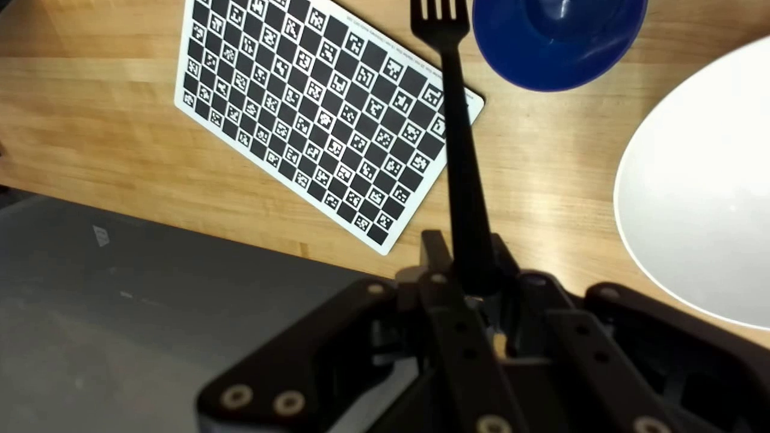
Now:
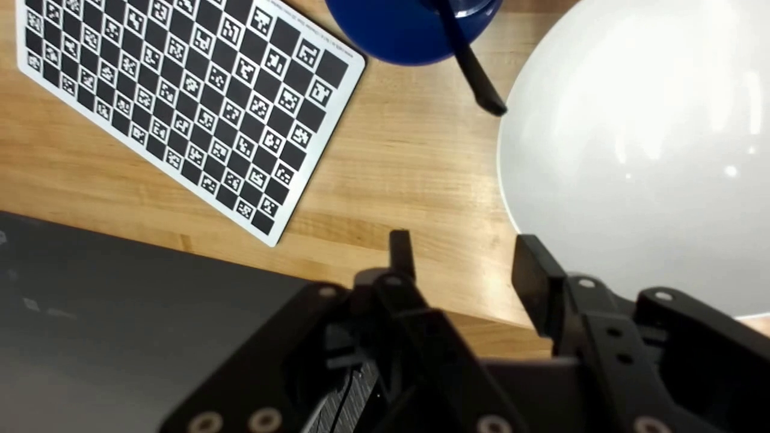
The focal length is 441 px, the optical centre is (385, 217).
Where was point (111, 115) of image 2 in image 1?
[250, 143]
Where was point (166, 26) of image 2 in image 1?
[307, 72]
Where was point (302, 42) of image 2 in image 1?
[428, 86]
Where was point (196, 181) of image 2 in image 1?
[320, 198]
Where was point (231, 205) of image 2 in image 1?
[350, 219]
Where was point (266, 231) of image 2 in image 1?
[379, 241]
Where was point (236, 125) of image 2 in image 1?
[361, 153]
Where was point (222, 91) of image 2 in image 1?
[352, 125]
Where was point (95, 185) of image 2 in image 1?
[227, 199]
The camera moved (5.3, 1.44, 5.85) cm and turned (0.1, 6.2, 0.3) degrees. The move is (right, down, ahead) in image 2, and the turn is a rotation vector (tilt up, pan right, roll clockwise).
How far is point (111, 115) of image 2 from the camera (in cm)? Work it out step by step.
Match in image 1: (250, 143)
Lens distortion: small
Corrected for the turn = (250, 143) rotated by (-0.1, -6.2, -0.3) degrees = (195, 142)
Shift in x = 195 - 111 = 84 px
Pixels from centre = 195 - 385 = -190 px
Depth = (focal length · move right - pixels from centre · move ahead) / shift = (441 · 5.3 - (-190) · 5.85) / 84 = (2337.3 - (-1111.5)) / 84 = 3448.8 / 84 = 41.1 cm
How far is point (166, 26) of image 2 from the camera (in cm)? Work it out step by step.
Match in image 1: (307, 72)
Lens distortion: small
Corrected for the turn = (307, 72) rotated by (-0.1, -6.2, -0.3) degrees = (256, 70)
Shift in x = 256 - 166 = 90 px
Pixels from centre = 256 - 385 = -129 px
Depth = (focal length · move right - pixels from centre · move ahead) / shift = (441 · 5.3 - (-129) · 5.85) / 90 = (2337.3 - (-754.65)) / 90 = 3091.95 / 90 = 34.4 cm
